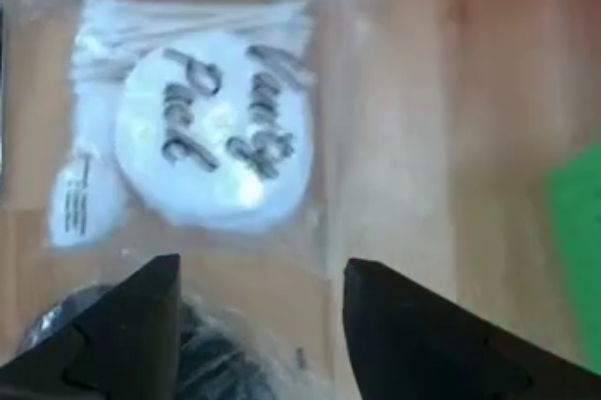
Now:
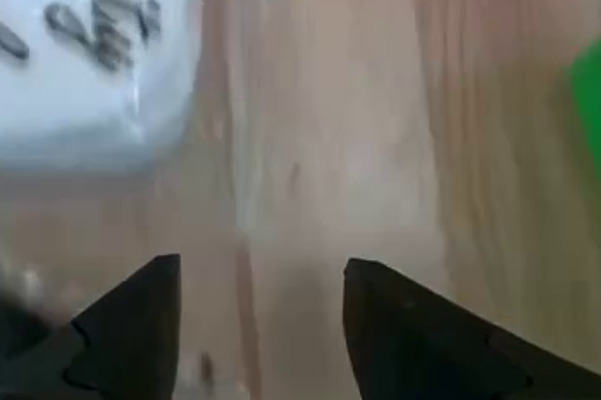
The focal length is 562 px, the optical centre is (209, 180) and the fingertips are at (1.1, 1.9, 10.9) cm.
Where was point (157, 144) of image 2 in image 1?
[279, 215]
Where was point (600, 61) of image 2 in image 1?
[561, 178]
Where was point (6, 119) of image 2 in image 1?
[197, 203]
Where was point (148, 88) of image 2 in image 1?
[282, 185]
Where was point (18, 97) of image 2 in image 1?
[208, 191]
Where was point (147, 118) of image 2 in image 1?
[279, 203]
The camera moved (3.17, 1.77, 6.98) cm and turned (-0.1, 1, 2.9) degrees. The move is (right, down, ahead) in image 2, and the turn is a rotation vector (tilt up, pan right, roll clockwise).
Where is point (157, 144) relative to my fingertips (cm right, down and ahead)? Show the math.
In image 1: (279, 215)
Lens distortion: small
Corrected for the turn = (279, 215) rotated by (0.1, -1, -2.9) degrees = (271, 211)
Disparity in x = 271 − 157 = 114 px
Pixels from centre = 271 − 209 = 62 px
Depth = (focal length × move right − pixels from centre × move ahead) ÷ disparity = (562 × 3.17 − 62 × 6.98) ÷ 114 = (1781.54 − 432.76) ÷ 114 = 1348.78 ÷ 114 = 11.8 cm
Right of the camera = (x − centre x) × depth ÷ focal length = (157 − 209) × 11.8 ÷ 562 = -1.1 cm
Down from the camera = (y − centre y) × depth ÷ focal length = (144 − 180) × 11.8 ÷ 562 = -0.8 cm
From the fingertips = (right, down, depth) − fingertips = (-1.1, -0.8, 11.8) − (1.1, 1.9, 10.9) = (-2.2, -2.7, 0.9) cm
Between the fingers? no
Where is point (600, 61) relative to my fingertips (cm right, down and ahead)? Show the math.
In image 1: (561, 178)
Lens distortion: small
Corrected for the turn = (561, 178) rotated by (0.1, -1, -2.9) degrees = (547, 160)
Disparity in y = 160 − 61 = 99 px
Pixels from centre = 160 − 180 = -20 px
Depth = (focal length × move down − pixels from centre × move ahead) ÷ disparity = (562 × 1.77 − (-20) × 6.98) ÷ 99 = (994.74 − (-139.6)) ÷ 99 = 1134.34 ÷ 99 = 11.5 cm
Right of the camera = (x − centre x) × depth ÷ focal length = (600 − 209) × 11.5 ÷ 562 = 8.0 cm
Down from the camera = (y − centre y) × depth ÷ focal length = (61 − 180) × 11.5 ÷ 562 = -2.4 cm
From the fingertips = (right, down, depth) − fingertips = (8.0, -2.4, 11.5) − (1.1, 1.9, 10.9) = (6.9, -4.3, 0.6) cm
Between the fingers? no
